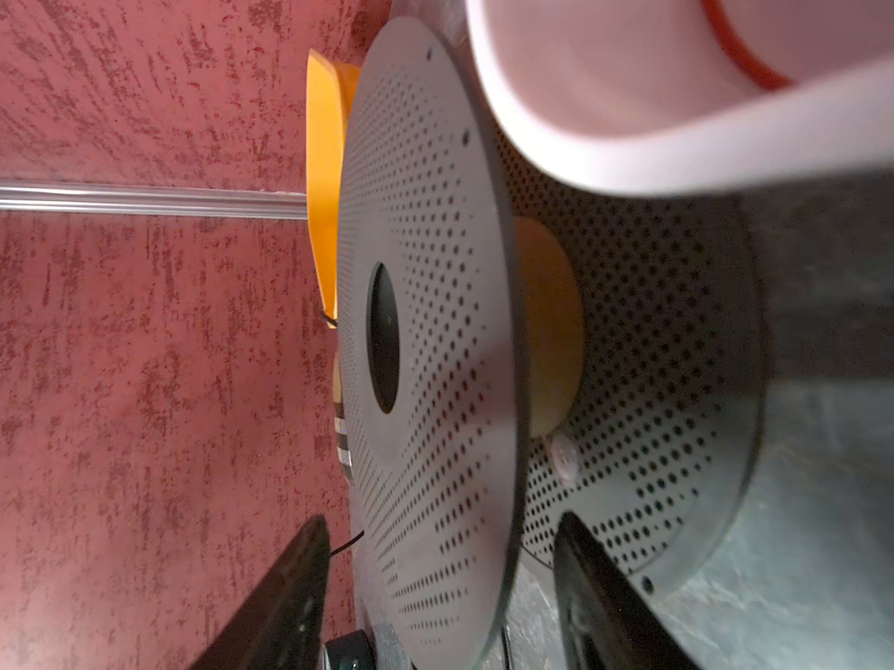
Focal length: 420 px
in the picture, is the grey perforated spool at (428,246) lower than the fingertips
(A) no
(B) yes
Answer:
(A)
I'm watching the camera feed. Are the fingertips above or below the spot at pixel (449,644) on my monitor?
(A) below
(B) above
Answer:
(B)
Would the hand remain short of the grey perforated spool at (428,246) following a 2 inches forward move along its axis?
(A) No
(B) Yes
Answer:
(A)
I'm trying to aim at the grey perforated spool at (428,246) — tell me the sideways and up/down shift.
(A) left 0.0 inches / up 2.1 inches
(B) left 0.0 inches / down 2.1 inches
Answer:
(A)
